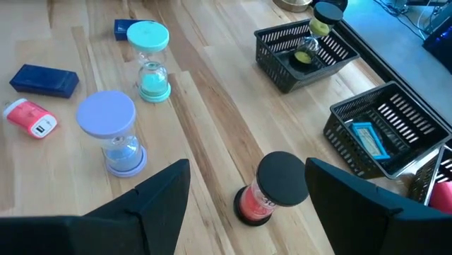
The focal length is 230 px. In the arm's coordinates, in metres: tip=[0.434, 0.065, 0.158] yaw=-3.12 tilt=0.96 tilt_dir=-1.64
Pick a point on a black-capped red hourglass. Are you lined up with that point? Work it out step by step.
Black-capped red hourglass: pixel (272, 187)
Spot straight below the gripper: (221, 230)
Error right in the picture ≈ 0.031 m
Error up in the picture ≈ 0.015 m
Picture right, in the arm's axes = (cos(yaw), sin(yaw)) = (cos(-3.12), sin(-3.12)) = (-1.000, -0.022)
Picture up, in the arm's axes = (-sin(yaw), cos(yaw)) = (0.022, -1.000)
Move = error right × picture right + error up × picture up = 0.031 × (-1.000, -0.022) + 0.015 × (0.022, -1.000) = (-0.031, -0.016) m
Goal = tip + move = (0.434, 0.065) + (-0.031, -0.016) = (0.403, 0.049) m
Length of the move = √((-0.031)² + (-0.016)²) = 0.035 m
Lined up (within 0.02 m)? 0.035 ≥ 0.02, so no
